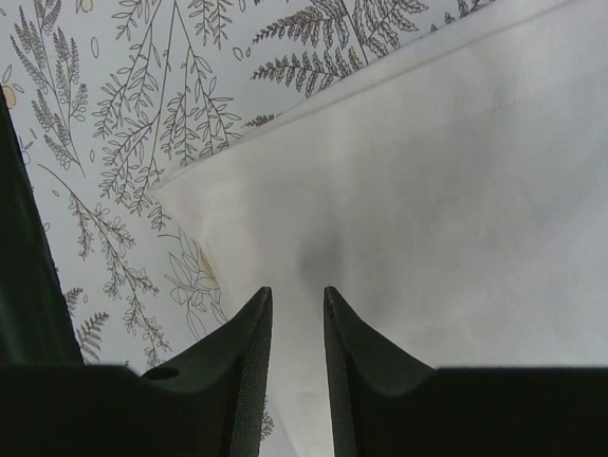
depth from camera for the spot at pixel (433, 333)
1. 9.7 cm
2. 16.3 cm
2

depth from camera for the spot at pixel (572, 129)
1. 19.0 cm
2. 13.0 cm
2

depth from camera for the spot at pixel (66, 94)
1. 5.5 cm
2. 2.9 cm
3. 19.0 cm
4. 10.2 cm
3

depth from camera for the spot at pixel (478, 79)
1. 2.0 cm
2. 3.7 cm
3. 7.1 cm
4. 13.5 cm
4

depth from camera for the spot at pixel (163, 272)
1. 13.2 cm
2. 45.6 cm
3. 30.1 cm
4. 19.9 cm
4

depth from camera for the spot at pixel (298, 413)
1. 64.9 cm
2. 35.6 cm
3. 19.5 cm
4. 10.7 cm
3

